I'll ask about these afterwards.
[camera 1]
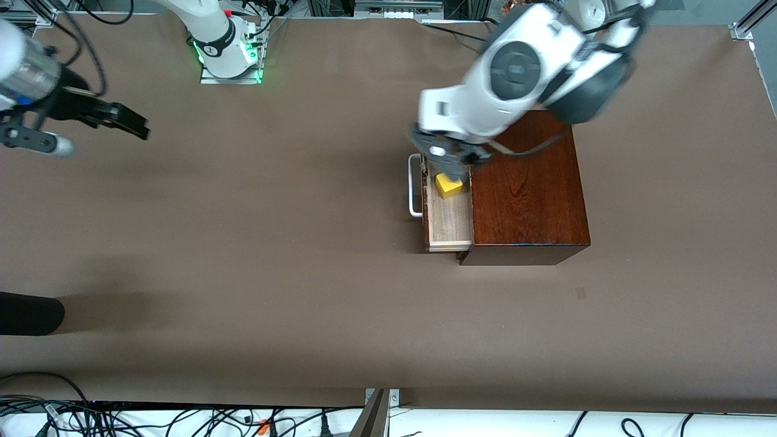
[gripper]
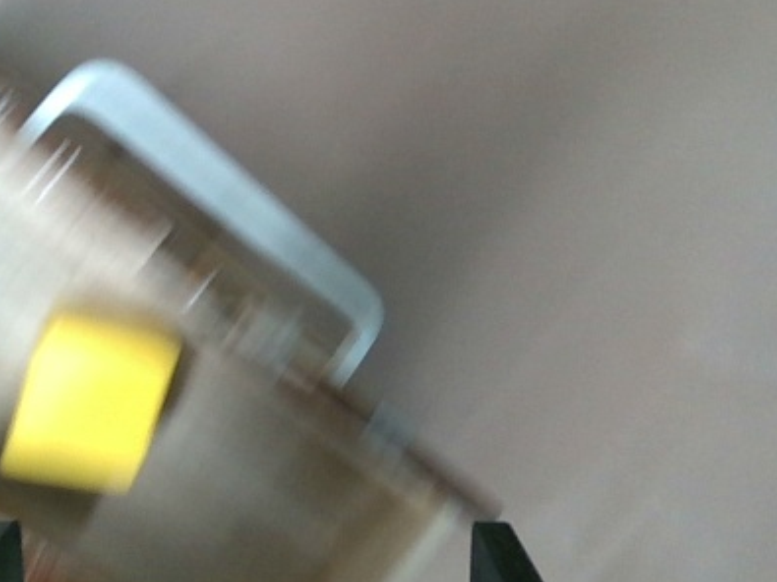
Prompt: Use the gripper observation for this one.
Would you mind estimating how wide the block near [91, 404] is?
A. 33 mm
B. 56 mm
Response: B

